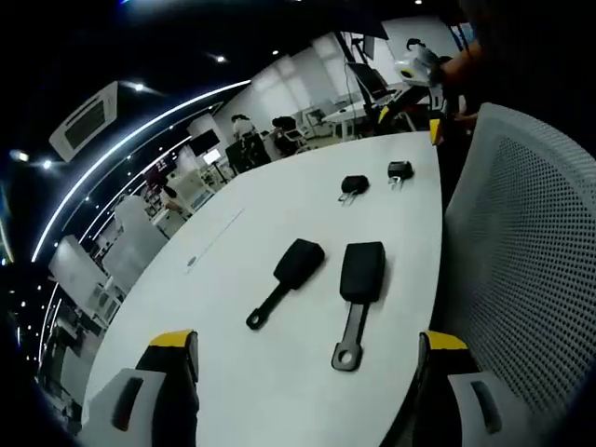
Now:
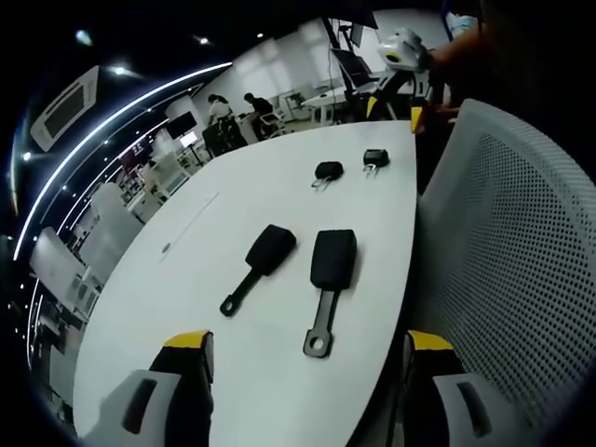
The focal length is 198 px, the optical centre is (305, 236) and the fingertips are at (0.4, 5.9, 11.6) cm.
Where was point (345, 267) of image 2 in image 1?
[374, 279]
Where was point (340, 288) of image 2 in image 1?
[369, 301]
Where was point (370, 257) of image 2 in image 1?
[399, 269]
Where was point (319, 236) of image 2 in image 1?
[348, 248]
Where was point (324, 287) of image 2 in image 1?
[353, 300]
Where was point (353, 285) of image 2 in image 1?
[382, 297]
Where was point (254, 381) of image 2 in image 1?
[278, 394]
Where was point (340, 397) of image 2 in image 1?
[367, 411]
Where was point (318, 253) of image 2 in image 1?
[347, 266]
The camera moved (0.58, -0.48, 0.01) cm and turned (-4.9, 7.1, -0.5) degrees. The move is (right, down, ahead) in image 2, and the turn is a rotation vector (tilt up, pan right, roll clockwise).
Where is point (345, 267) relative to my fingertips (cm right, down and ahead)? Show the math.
Match in image 1: (374, 279)
Lens distortion: small
With the camera's turn undone = (374, 279) rotated by (4.9, -7.1, 0.5) degrees = (346, 261)
Disparity in y = 261 - 267 = -6 px, too small to triangulate
Depth by eye ~ 22.5 cm
Right of the camera ~ 4.7 cm
Down from the camera ~ 3.6 cm
From the fingertips = (right, down, depth) - fingertips = (4.7, 3.6, 22.5) - (0.4, 5.9, 11.6) = (4.3, -2.3, 10.9) cm
Between the fingers? no
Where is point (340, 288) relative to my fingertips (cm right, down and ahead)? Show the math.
Match in image 1: (369, 301)
Lens distortion: small
With the camera's turn undone = (369, 301) rotated by (4.9, -7.1, 0.5) degrees = (341, 281)
Disparity in y = 281 - 288 = -7 px, too small to triangulate
Depth by eye ~ 22.6 cm
Right of the camera ~ 4.2 cm
Down from the camera ~ 6.2 cm
From the fingertips = (right, down, depth) - fingertips = (4.2, 6.2, 22.6) - (0.4, 5.9, 11.6) = (3.8, 0.3, 11.0) cm
Between the fingers? no
